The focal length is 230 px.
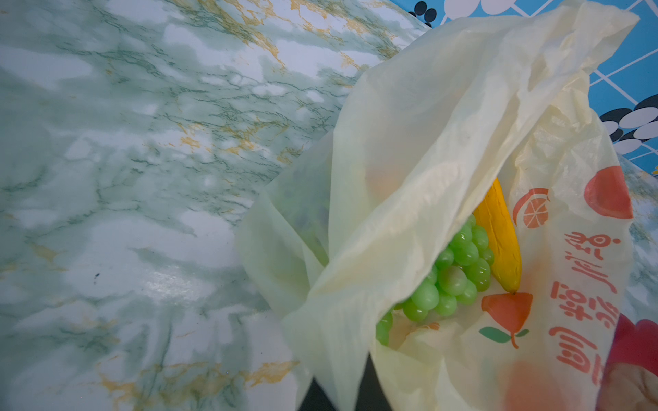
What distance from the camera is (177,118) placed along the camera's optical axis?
17.8 cm

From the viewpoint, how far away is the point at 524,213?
0.789 ft

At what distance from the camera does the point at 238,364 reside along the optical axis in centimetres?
14.1

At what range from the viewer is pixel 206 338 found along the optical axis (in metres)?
0.140

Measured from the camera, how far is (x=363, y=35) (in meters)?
0.307

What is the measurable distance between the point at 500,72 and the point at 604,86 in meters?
0.613

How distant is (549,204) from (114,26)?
0.415m

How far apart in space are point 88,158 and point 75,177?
14 millimetres

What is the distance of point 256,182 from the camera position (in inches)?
7.26

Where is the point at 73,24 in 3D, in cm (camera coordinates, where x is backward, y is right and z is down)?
(-17.2, -19.9, -11.9)

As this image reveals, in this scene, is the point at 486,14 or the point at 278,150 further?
the point at 486,14

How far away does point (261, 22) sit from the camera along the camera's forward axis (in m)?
0.244

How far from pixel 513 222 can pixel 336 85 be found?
0.234 meters

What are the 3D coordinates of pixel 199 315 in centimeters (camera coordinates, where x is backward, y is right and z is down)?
(-14.2, -8.6, 7.1)

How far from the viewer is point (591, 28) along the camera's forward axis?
0.456 ft

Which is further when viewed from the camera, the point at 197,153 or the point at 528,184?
the point at 528,184

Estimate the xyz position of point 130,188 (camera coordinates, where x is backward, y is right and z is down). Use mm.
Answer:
(-151, -137, -3)

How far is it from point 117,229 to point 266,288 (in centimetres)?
9.6

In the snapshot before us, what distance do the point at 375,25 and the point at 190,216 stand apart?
32.9 centimetres

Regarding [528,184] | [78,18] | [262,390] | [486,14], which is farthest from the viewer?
[486,14]

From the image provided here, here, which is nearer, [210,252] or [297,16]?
[210,252]

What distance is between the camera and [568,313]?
16.8 cm

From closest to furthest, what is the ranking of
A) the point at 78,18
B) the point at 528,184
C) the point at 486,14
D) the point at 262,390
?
the point at 262,390, the point at 78,18, the point at 528,184, the point at 486,14
